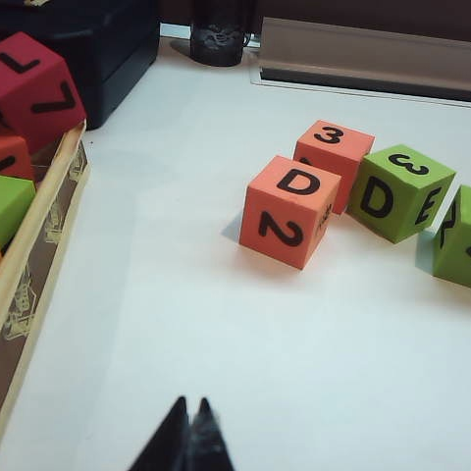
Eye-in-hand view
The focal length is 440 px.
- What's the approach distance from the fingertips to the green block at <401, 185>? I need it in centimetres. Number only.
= 23.4
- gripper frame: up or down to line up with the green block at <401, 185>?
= down
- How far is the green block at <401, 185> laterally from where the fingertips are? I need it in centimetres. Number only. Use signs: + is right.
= 12.6
